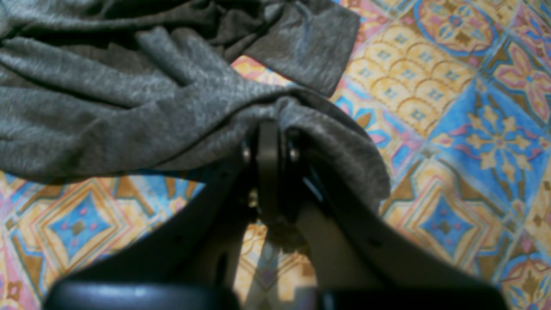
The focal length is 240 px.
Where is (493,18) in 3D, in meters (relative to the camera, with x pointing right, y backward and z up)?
(0.239, -0.252, 0.149)

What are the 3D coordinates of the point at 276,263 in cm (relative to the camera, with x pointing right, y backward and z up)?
(0.1, -15.6, -7.1)

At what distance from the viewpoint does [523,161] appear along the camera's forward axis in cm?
19.3

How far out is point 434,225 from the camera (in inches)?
6.72

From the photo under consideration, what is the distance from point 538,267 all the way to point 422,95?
15.2 cm

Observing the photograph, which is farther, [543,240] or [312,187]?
[543,240]

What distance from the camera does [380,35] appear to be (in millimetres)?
230

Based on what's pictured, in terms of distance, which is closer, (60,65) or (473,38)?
(60,65)

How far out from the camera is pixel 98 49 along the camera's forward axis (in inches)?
6.78

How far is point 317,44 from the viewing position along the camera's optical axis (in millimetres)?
211

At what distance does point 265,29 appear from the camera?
0.202 metres

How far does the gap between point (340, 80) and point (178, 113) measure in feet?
0.459

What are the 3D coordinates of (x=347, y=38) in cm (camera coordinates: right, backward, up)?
(6.7, -21.9, 10.8)

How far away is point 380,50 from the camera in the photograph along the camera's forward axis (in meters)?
0.224

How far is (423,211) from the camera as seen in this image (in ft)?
0.570

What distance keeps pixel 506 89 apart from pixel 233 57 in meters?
0.253

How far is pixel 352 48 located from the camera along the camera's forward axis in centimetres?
21.9

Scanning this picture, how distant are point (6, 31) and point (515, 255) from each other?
1.308 ft

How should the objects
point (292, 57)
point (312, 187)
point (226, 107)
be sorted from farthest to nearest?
point (292, 57) → point (226, 107) → point (312, 187)

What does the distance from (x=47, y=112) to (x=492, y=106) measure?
348 millimetres

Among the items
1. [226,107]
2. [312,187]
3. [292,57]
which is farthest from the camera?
[292,57]

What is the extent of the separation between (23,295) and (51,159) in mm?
84
